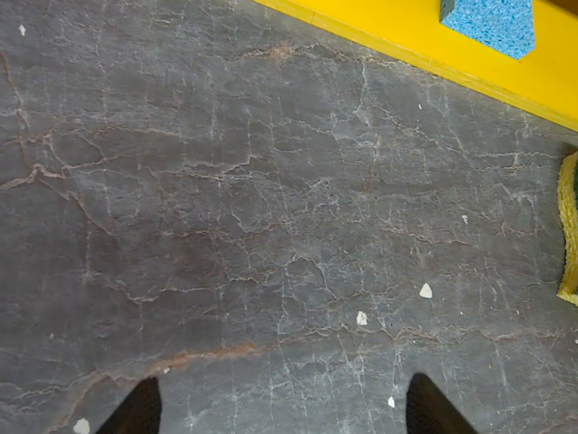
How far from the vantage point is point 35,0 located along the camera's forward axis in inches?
7.56

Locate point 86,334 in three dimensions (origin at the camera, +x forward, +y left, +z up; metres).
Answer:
(0.173, 0.091, -0.049)

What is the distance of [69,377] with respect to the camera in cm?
16.8

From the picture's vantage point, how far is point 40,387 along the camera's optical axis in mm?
164

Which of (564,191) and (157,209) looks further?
(564,191)

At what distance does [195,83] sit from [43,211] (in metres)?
0.101

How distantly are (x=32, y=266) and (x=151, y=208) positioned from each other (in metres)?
0.056

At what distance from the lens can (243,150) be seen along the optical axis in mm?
216

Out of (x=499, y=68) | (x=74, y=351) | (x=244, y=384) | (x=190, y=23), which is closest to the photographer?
(x=74, y=351)

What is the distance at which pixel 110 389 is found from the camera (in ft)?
0.567

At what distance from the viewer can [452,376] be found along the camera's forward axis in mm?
233

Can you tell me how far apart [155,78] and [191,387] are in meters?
0.152

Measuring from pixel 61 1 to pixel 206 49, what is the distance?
81mm

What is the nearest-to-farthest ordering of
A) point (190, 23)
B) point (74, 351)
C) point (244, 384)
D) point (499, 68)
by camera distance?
point (74, 351) → point (244, 384) → point (190, 23) → point (499, 68)

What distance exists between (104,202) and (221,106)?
0.265 ft

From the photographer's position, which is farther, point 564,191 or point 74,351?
point 564,191

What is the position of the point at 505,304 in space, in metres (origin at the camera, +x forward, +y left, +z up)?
(0.258, -0.144, -0.053)

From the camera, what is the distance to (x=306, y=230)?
0.720ft

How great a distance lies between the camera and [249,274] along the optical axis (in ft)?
0.668

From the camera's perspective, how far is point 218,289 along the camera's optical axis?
0.197 m

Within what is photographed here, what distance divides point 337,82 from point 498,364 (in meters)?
0.197

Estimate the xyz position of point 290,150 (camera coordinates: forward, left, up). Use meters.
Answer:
(0.226, 0.000, 0.038)

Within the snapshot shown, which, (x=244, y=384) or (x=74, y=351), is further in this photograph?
(x=244, y=384)
